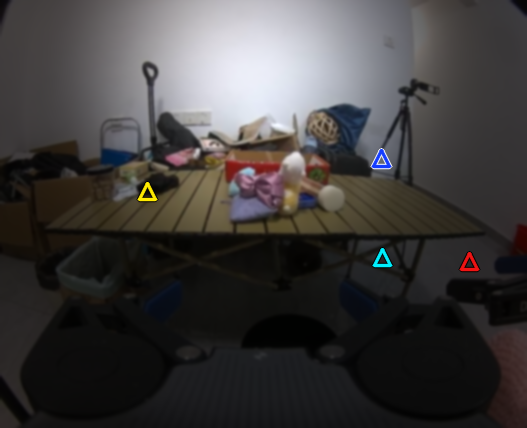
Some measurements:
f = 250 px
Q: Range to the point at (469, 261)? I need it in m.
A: 1.2 m
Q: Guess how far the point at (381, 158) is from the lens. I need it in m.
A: 1.6 m
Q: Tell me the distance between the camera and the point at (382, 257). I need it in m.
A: 1.3 m
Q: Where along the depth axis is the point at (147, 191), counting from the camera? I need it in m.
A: 0.6 m
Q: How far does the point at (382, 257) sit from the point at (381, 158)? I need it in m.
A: 0.7 m
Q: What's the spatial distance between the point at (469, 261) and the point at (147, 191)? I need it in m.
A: 1.9 m
